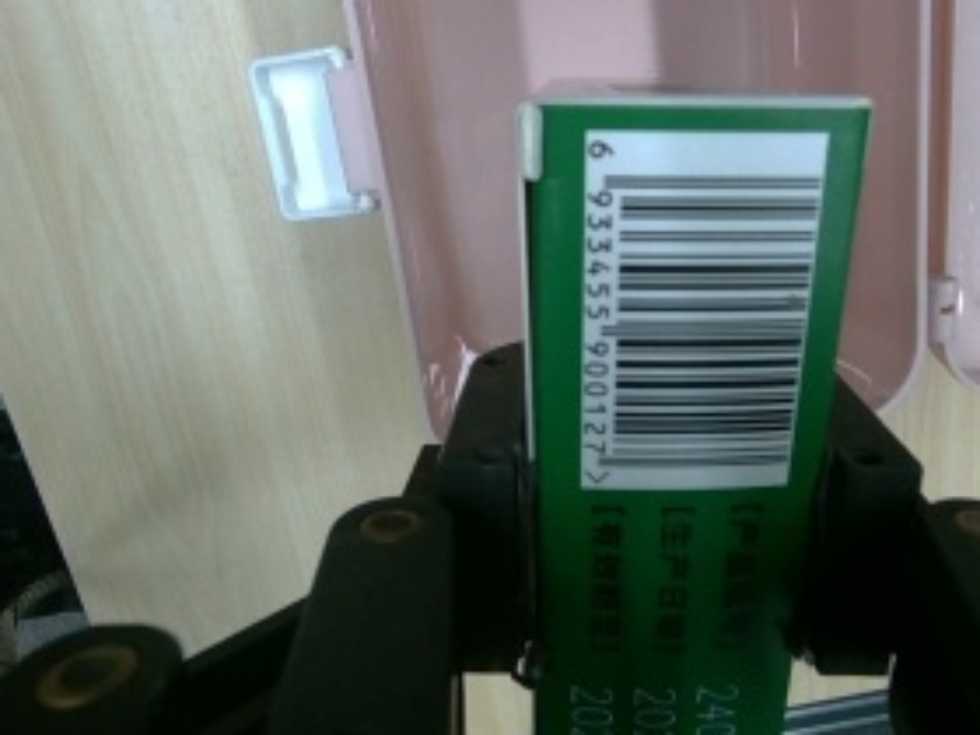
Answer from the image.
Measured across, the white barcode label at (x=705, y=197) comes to 21 mm.
